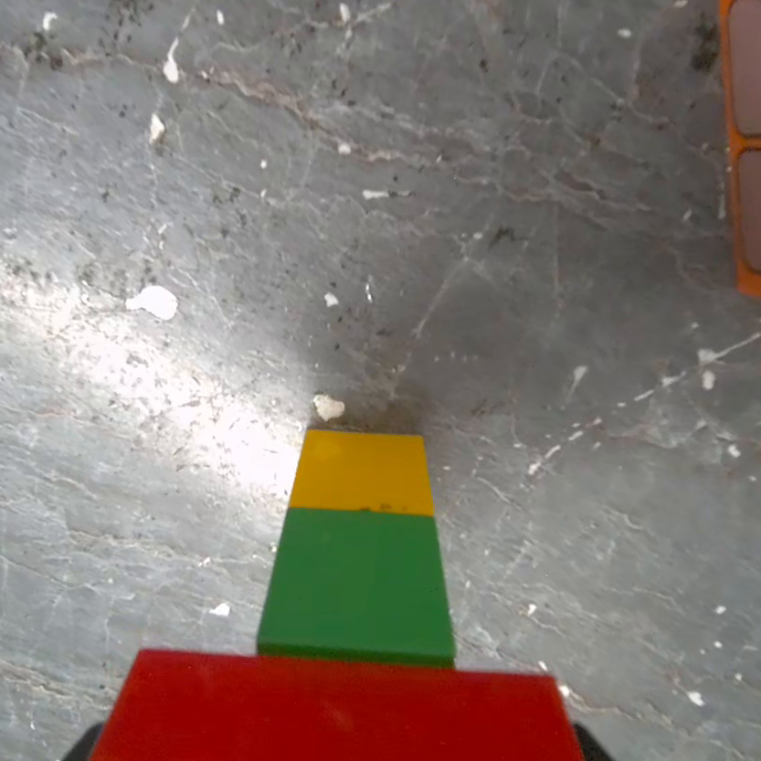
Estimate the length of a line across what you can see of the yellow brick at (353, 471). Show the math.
Real size ≈ 3.1 cm
Opposite edges: (298, 468), (427, 476)
Apparent size = √((427 - 298)² + (476 - 468)²) = 129 px
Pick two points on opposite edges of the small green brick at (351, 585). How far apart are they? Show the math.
Real size ≈ 3.2 cm
Opposite edges: (271, 580), (445, 591)
Apparent size = √((445 - 271)² + (591 - 580)²) = 174 px
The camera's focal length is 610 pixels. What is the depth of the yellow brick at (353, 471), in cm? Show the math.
Depth = focal length · real size / apparent size = 610 · 3.1 / 129 = 14.7 cm
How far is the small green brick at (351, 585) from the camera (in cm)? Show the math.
Depth = focal length · real size / apparent size = 610 · 3.2 / 174 = 11.2 cm
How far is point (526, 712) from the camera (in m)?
0.09
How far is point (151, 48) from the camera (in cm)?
13.7
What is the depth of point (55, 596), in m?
0.19
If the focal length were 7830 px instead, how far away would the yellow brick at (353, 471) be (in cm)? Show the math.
Depth = focal length · real size / apparent size = 7830 · 3.1 / 129 = 188.2 cm
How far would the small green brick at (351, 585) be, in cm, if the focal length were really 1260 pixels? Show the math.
Depth = focal length · real size / apparent size = 1260 · 3.2 / 174 = 23.2 cm
